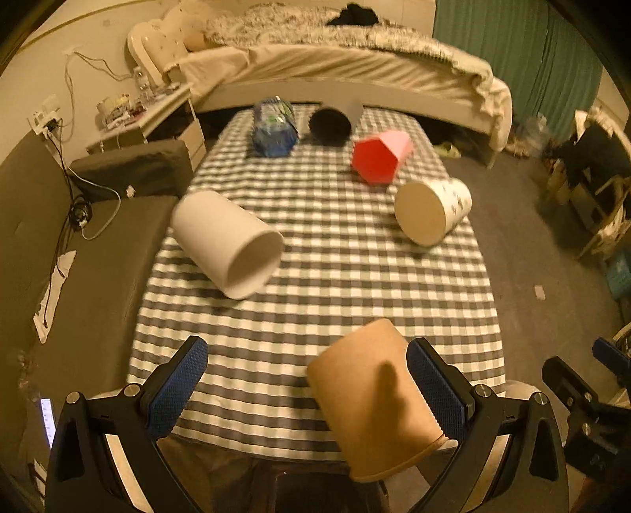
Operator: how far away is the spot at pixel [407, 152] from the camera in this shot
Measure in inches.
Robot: 11.3
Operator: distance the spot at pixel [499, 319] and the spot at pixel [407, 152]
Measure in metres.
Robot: 0.821
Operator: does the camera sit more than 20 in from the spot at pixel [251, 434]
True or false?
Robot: false
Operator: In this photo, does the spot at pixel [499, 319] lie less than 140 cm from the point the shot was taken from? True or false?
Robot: true
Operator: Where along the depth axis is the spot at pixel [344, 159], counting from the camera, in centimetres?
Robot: 33.5
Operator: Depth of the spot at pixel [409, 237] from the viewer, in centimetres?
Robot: 25.9
